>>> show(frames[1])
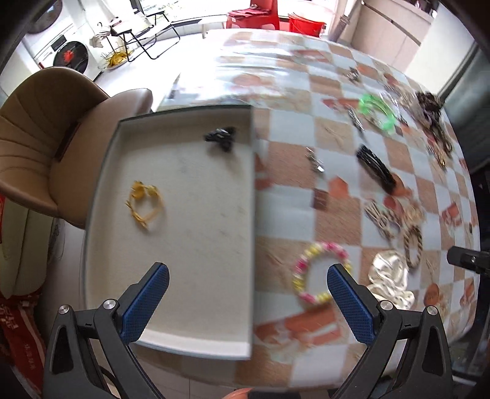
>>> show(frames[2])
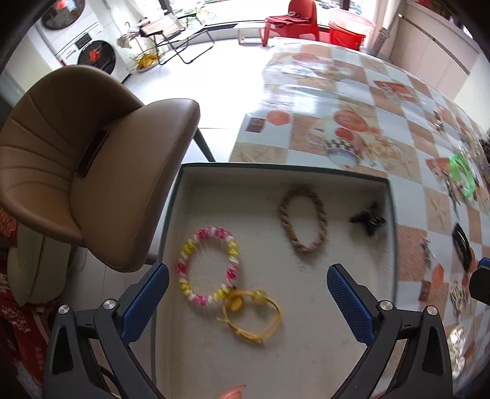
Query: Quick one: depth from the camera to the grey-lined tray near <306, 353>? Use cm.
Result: Depth: 14 cm.
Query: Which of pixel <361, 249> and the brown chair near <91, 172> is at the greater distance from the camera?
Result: That's the brown chair near <91, 172>.
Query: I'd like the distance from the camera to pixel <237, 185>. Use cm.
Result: Depth: 19 cm.
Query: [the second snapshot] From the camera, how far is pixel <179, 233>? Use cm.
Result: Somewhere near 18 cm.
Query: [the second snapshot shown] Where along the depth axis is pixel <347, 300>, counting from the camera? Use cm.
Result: Roughly 8 cm.
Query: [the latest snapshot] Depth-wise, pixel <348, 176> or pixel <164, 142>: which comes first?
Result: Pixel <348, 176> is nearer the lens.
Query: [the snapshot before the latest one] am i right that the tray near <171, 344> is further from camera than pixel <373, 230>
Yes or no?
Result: no
